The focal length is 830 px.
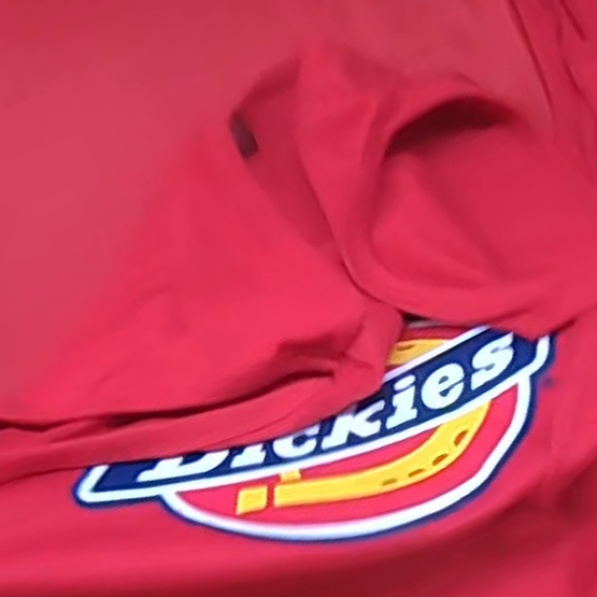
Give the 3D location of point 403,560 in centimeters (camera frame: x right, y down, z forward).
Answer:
(4.9, 12.3, 38.1)

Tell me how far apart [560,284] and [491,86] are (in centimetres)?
15.3

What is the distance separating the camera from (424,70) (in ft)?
1.649

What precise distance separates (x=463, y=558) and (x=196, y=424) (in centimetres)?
13.9

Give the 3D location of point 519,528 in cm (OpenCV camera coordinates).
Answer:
(10.1, 10.6, 37.5)

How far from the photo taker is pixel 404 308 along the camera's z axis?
1.379ft

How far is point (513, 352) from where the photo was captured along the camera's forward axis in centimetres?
38.5

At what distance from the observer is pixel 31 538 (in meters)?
0.350

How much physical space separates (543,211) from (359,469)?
0.588 feet

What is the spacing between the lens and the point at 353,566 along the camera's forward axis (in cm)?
38.2

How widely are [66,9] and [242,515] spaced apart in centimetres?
36.0

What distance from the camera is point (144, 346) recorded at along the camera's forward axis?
0.421 m

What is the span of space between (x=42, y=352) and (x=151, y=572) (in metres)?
0.137

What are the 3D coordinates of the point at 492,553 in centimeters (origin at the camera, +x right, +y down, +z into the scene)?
(9.0, 11.9, 37.9)

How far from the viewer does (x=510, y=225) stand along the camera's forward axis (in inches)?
17.41

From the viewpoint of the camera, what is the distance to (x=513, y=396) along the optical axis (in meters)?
0.372

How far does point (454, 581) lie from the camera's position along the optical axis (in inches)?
15.11
